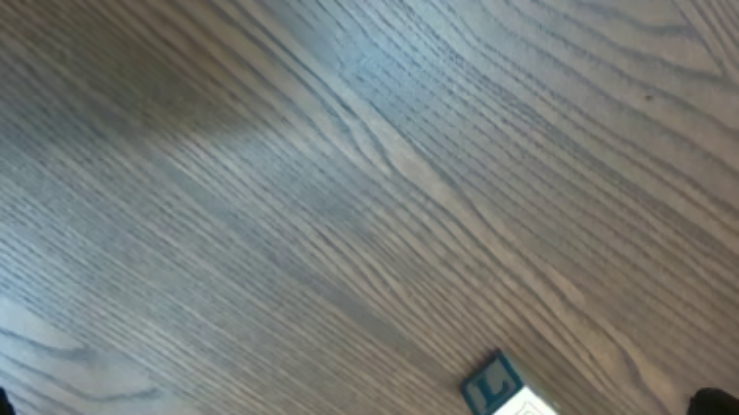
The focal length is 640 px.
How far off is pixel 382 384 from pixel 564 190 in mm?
130

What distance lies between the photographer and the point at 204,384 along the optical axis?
29.7cm

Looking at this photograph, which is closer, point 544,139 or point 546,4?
point 546,4

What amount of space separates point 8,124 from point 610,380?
1.056 feet

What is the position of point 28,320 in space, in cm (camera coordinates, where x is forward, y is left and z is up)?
(26.5, 14.6, -4.8)

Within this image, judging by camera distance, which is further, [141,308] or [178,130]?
[141,308]

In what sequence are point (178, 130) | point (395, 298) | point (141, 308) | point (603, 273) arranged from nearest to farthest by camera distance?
point (178, 130), point (141, 308), point (395, 298), point (603, 273)

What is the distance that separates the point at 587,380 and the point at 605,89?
160 mm

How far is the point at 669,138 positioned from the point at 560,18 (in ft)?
0.278

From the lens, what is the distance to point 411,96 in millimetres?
269

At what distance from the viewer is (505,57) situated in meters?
0.273

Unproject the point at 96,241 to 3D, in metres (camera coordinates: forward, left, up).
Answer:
(0.259, 0.114, -0.014)

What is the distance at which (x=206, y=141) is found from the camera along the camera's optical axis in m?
0.255

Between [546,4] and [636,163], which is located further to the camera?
[636,163]

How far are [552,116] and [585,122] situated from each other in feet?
0.056

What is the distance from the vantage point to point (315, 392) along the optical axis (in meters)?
0.313

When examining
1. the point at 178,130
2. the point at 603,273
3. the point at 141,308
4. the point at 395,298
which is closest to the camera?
the point at 178,130

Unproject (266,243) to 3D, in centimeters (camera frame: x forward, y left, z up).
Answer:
(27.8, 4.5, -1.6)

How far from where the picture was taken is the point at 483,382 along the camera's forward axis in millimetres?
327

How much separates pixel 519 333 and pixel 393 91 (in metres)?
0.145

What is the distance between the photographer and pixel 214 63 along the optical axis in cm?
24.5

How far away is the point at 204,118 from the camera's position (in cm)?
25.2

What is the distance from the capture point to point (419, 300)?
1.008ft
